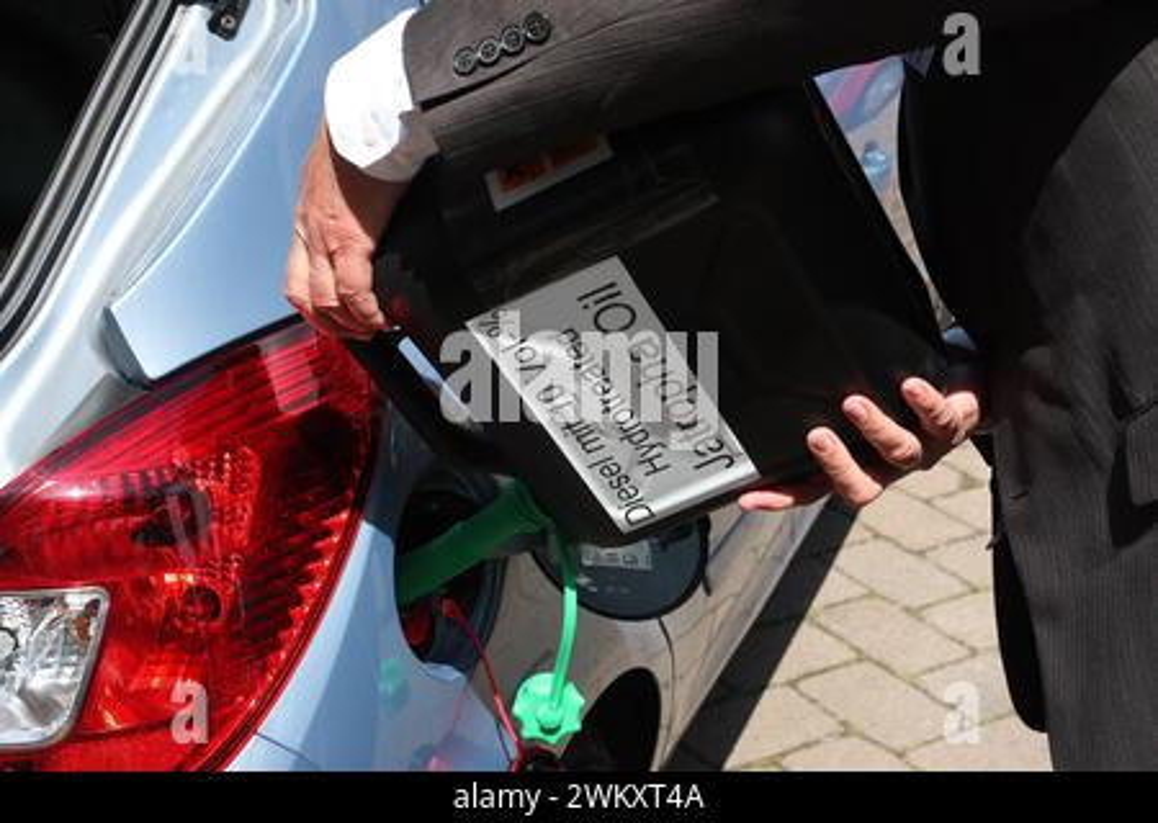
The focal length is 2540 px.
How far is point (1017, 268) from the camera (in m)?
1.526
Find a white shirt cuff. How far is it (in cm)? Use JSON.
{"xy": [376, 109], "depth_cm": 150.3}
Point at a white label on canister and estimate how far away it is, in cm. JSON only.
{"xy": [611, 399], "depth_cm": 159.0}
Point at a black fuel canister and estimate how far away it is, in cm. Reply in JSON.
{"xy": [654, 312], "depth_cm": 154.6}
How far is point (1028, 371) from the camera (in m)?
1.561
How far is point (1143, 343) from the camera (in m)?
1.470
